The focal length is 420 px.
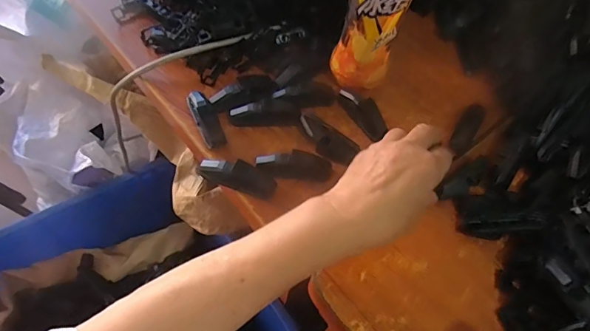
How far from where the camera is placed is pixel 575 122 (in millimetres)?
436

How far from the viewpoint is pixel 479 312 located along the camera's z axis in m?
0.361

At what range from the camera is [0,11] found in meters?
0.785

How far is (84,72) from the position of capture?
0.664 metres

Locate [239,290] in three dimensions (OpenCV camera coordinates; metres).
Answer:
(-0.040, 0.089, 0.301)

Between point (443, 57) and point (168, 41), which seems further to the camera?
point (443, 57)

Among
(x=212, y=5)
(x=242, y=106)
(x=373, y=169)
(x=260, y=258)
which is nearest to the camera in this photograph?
(x=260, y=258)

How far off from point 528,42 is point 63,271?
0.816 metres

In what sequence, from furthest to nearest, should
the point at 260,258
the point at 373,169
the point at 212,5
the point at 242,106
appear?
the point at 212,5, the point at 242,106, the point at 373,169, the point at 260,258

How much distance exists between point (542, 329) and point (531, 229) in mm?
88

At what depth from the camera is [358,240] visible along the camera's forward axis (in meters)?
0.318

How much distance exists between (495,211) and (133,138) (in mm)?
652

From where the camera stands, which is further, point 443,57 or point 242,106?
point 443,57

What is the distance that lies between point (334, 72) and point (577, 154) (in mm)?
259

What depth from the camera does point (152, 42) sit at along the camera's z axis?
506mm

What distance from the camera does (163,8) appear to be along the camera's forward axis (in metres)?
0.525

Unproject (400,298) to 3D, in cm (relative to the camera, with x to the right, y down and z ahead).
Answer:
(9.0, 11.4, 36.3)

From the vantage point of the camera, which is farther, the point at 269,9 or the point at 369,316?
the point at 269,9

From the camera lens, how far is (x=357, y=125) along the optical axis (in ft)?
1.530

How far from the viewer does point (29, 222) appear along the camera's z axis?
687 mm

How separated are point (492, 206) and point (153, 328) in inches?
12.74

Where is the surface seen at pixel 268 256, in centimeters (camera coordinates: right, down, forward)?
(-1.9, 6.6, 30.6)

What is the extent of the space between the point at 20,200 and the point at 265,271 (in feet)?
2.661
